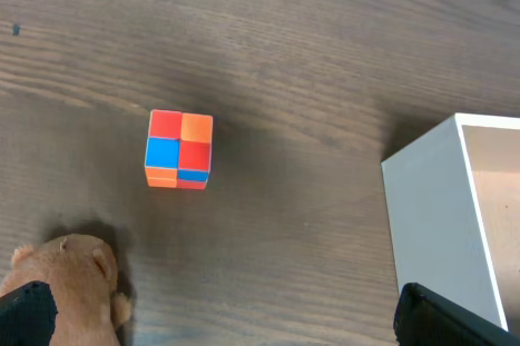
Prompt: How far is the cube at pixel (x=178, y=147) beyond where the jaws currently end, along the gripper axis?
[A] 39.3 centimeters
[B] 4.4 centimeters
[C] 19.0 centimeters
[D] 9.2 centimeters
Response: C

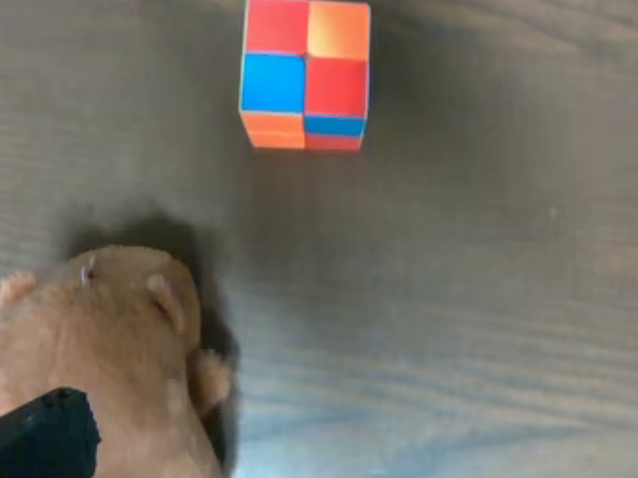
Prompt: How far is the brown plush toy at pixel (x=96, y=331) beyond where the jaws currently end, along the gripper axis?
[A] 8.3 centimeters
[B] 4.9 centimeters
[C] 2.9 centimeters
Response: A

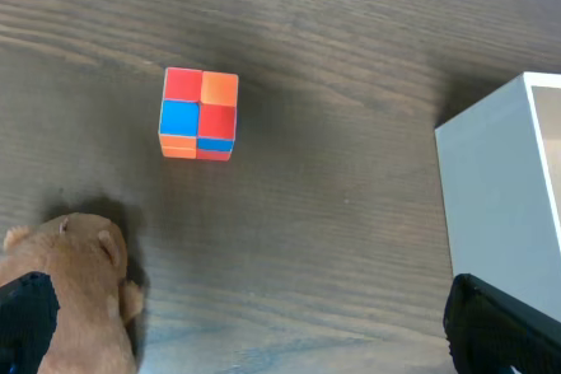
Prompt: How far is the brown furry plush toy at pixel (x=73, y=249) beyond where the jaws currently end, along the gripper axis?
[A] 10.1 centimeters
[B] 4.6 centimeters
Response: A

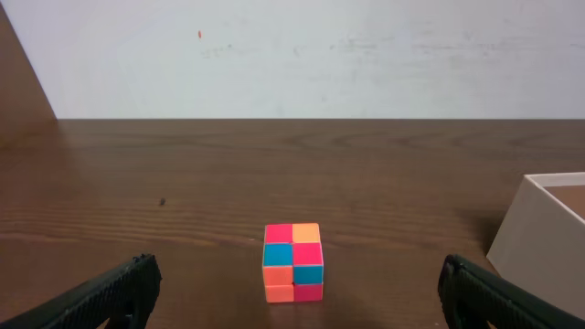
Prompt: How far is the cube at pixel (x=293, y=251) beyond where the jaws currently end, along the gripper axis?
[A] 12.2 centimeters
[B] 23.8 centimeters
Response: A

